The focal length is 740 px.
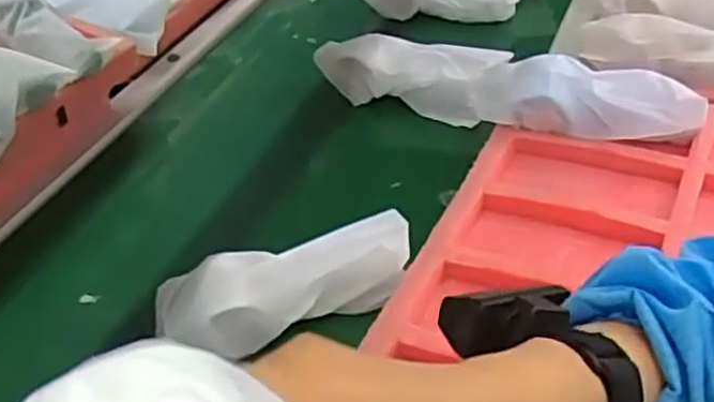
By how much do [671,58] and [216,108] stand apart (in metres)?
0.496

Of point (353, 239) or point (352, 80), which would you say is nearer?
point (353, 239)

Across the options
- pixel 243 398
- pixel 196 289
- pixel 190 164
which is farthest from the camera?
pixel 190 164

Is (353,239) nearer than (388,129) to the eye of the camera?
Yes

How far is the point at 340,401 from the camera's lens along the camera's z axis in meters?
0.256

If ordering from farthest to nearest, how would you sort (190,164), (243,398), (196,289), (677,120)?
1. (190,164)
2. (677,120)
3. (196,289)
4. (243,398)

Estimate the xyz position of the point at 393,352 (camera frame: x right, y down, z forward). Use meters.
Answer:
(0.024, 0.099, 0.487)

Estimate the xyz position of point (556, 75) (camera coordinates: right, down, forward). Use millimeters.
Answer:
(170, -107, 634)

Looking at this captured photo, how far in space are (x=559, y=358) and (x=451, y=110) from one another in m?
0.433

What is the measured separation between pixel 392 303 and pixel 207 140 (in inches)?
17.27

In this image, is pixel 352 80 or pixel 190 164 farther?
pixel 190 164

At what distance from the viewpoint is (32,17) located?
739 mm

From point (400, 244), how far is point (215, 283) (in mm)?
139

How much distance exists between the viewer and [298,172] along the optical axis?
791 mm

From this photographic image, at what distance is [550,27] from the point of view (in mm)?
961

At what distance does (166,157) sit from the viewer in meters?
0.853

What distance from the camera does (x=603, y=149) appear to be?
62.5cm

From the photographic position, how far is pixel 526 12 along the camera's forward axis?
3.115 ft

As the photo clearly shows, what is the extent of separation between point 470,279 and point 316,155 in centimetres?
29.5

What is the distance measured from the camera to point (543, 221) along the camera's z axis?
585mm

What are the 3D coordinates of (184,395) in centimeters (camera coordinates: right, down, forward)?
(-4.5, 5.0, 19.2)

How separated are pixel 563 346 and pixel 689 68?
0.454 meters

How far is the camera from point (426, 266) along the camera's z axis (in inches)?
21.46
